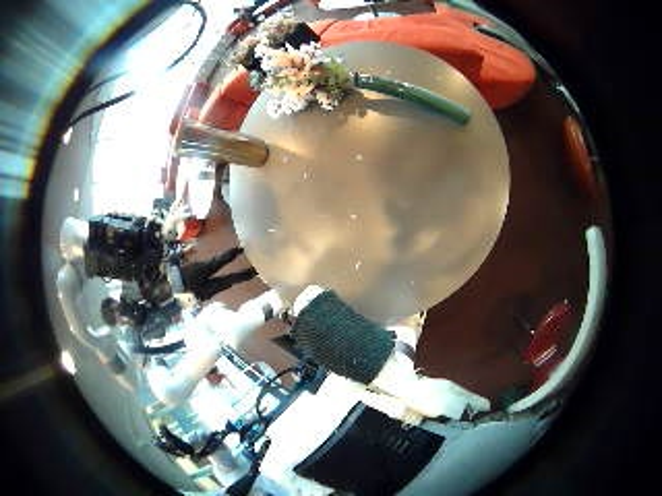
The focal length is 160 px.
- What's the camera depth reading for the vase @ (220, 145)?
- The depth is 12.6 in.
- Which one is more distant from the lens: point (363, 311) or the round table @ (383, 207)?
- I'd go with point (363, 311).
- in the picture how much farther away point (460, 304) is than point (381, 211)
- by 20.8 in
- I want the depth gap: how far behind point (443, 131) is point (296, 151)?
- Around 7.0 in deeper.
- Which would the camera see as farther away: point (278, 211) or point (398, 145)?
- That's point (278, 211).
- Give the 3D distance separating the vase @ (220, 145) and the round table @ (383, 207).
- Looks like 17.5 in.
